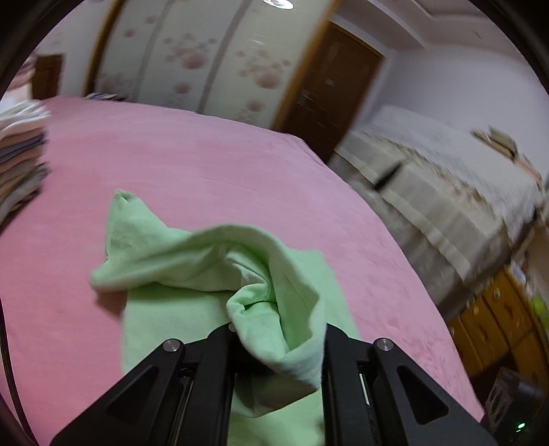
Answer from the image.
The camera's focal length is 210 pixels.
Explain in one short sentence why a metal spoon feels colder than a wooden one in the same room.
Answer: Metal conducts heat away from your hand faster than wood does.
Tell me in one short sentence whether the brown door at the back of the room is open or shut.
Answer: The brown door is shut.
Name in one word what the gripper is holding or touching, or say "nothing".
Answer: cloth
Quick one: depth of the bed at (206, 154)? Reply in plain English.
Answer: That's 0.581 m.
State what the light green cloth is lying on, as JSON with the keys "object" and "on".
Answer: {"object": "light green cloth", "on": "pink bedspread"}
